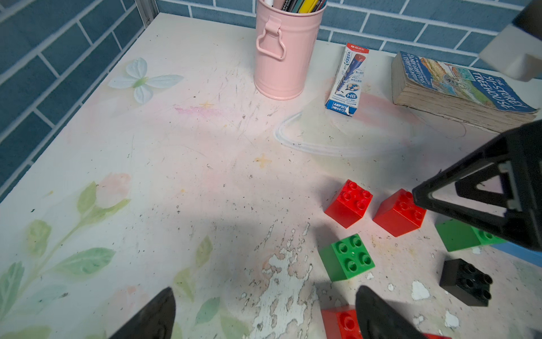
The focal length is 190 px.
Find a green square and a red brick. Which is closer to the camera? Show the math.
Green square: pixel (348, 256), depth: about 18.3 cm
Red brick: pixel (340, 322), depth: about 15.9 cm
Compare the depths: 15.9 < 18.3
Closer to the camera: red brick
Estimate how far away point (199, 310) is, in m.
0.189
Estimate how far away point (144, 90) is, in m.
0.328
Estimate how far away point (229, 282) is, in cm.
20.3
